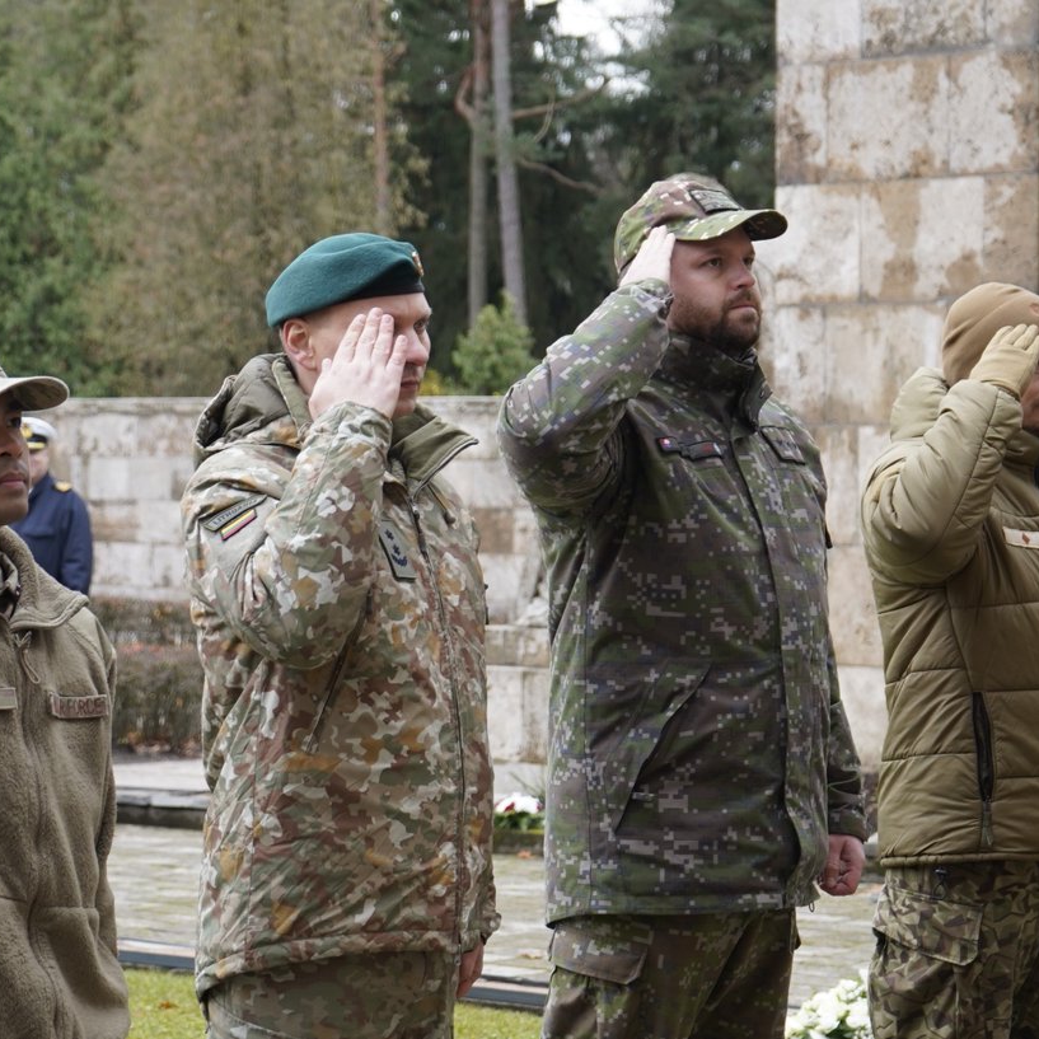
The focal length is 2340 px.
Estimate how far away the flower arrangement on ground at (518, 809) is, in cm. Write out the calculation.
Edges: (493, 811), (544, 811)
True size ≈ 23.8 cm
Apparent size = 544 − 493 = 51 px
Distance from the camera = focal length × true size ÷ apparent size = 2340 × 23.8 ÷ 51 = 1092.0 cm
